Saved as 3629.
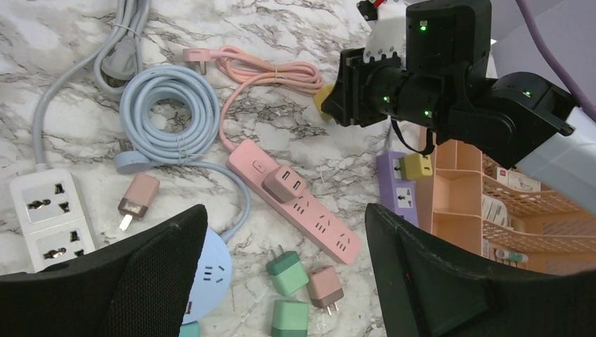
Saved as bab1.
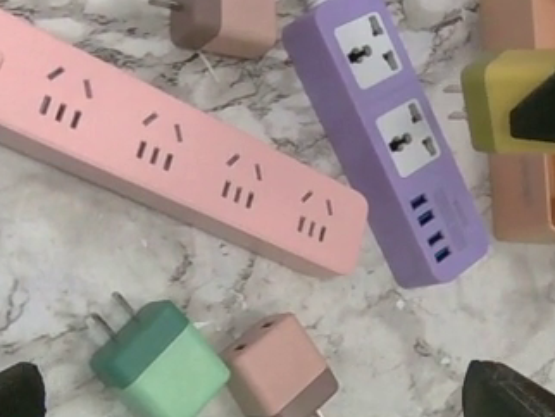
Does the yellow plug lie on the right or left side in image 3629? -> right
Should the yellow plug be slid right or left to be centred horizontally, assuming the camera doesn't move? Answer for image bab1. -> left
